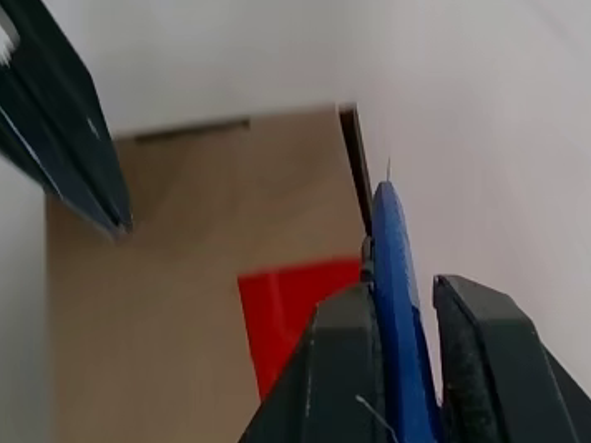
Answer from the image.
Does the spot at pixel [4, 125] appear closer to the camera than the spot at pixel [390, 249] in this picture?
no

At what distance from the camera does the spot at pixel [342, 181] appear?
19.3 cm

What's the depth of the spot at pixel [334, 199] in this frame?
19.0 cm

What distance separates the spot at pixel [181, 281] from the camera?
18.2 cm

how far is it the spot at pixel [390, 249] to the spot at pixel [334, 199]
9.3 cm

Please report the distance between the lens and the spot at pixel [450, 299].
8.3 cm

Report the depth value at the spot at pixel [90, 189].
17.7 cm

